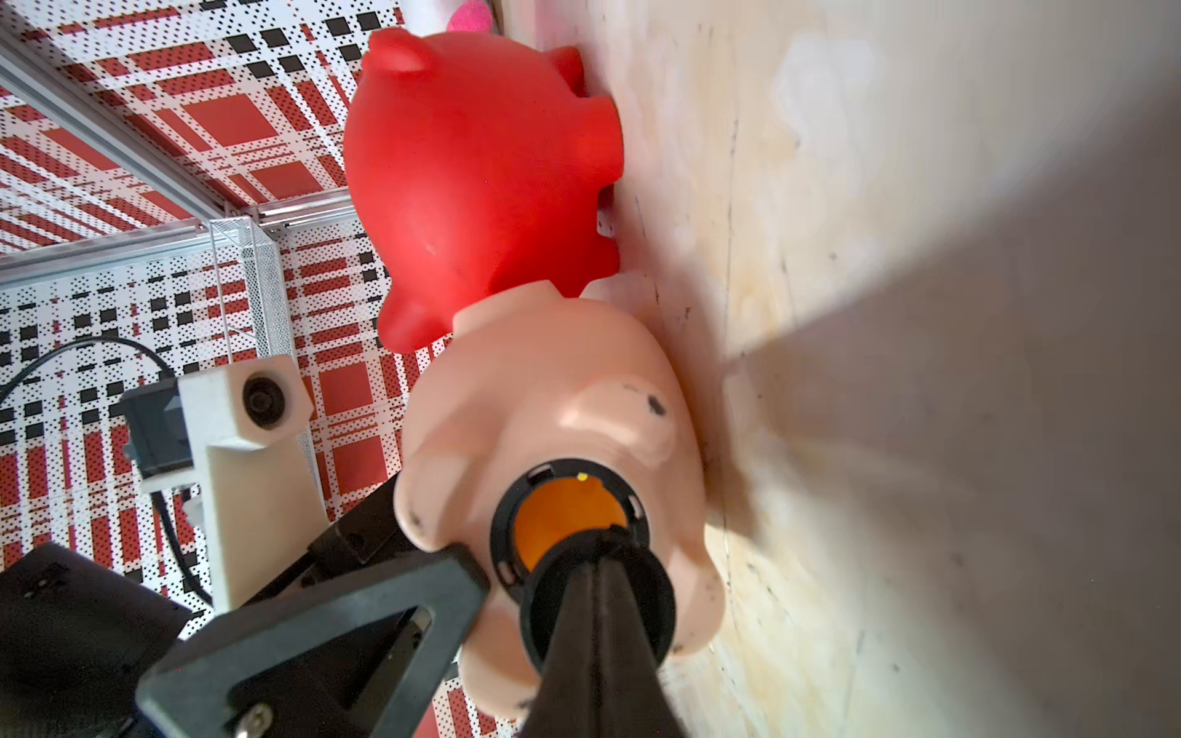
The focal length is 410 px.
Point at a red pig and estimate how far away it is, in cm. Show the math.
Position in the image: (481, 157)
Opposite edges: (352, 199), (622, 145)
Span in the image = √((622 - 352)² + (199 - 145)²) = 275 px
True span ≈ 9.8 cm
Depth = focal length · true span / span in the image = 410 · 9.8 / 275 = 14.6 cm
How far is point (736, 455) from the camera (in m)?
0.12
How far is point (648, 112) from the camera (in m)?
0.12
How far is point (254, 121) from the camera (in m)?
0.54
